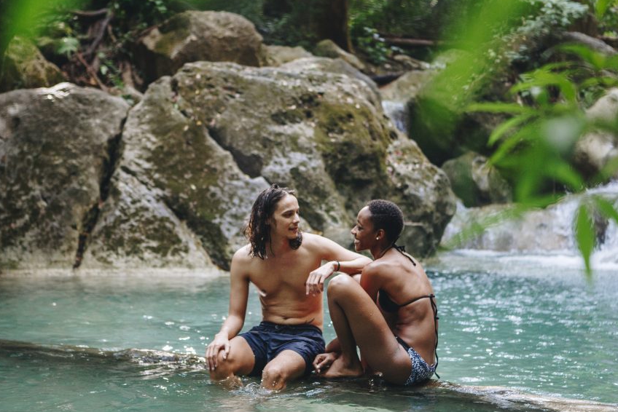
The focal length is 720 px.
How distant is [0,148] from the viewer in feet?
33.0

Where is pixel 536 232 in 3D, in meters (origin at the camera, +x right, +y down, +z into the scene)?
(4.32, 0.51, 13.55)

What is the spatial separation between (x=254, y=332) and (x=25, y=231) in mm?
6201

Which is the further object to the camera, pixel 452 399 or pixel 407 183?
pixel 407 183

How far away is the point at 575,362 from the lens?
18.6ft

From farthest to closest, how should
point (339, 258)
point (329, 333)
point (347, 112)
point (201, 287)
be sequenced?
point (347, 112) > point (201, 287) > point (329, 333) > point (339, 258)

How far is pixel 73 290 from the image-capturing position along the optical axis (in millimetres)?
8365

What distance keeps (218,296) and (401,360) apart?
4.66 meters

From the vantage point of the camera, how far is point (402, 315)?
168 inches

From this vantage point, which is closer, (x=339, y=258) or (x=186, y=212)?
(x=339, y=258)

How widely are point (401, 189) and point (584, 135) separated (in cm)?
1109

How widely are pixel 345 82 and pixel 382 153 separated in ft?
4.59

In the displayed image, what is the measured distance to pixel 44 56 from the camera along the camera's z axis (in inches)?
538

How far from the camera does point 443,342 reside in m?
6.45

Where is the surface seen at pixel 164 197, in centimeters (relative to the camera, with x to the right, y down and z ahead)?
(-208, -12, 1034)

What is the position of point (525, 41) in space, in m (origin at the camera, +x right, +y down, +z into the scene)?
(0.35, -0.26, 1.14)

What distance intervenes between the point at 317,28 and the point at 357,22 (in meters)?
11.3

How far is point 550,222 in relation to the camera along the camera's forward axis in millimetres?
5026

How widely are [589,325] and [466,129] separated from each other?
6.62 meters

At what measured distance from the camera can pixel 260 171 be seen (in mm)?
10755

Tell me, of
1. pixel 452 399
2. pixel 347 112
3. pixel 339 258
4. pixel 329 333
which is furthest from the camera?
pixel 347 112

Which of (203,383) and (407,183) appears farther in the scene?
(407,183)

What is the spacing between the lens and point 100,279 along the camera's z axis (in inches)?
360
